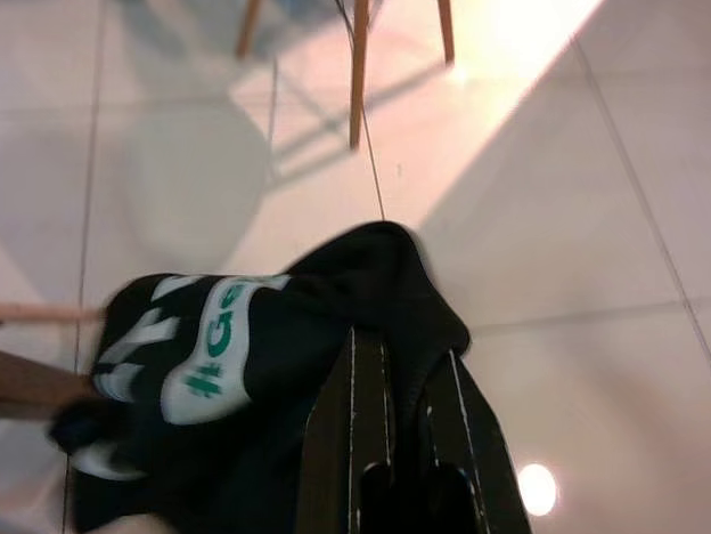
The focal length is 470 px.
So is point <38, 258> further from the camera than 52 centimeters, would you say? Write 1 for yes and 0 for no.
1
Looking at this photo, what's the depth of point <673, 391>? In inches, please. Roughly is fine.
about 32 inches
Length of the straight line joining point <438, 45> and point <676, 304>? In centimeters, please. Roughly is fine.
about 75 centimeters
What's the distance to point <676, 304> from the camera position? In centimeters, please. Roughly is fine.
about 88 centimeters
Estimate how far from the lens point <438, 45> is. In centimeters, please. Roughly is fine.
about 106 centimeters
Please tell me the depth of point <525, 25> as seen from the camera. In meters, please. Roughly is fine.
about 1.10 meters
